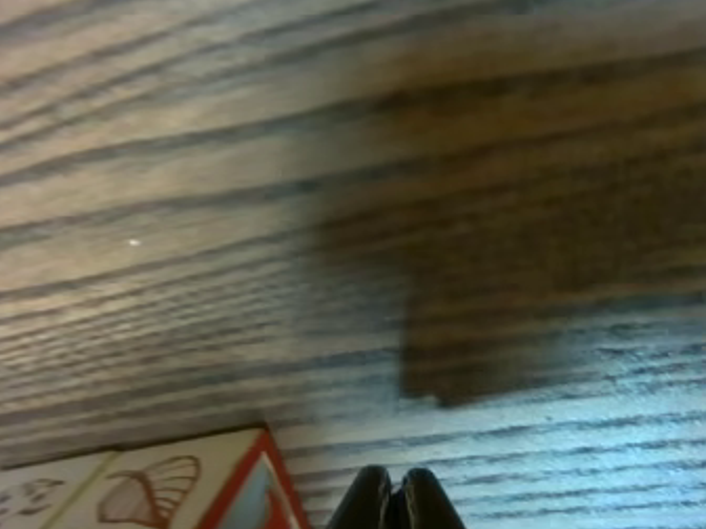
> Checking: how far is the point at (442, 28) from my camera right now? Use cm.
9.0 cm
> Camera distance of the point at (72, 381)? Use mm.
127 mm
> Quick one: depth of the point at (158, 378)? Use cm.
12.1 cm
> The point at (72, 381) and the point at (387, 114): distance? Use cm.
7.6 cm
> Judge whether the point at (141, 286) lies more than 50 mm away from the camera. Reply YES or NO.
YES
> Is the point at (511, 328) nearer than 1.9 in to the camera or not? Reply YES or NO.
NO
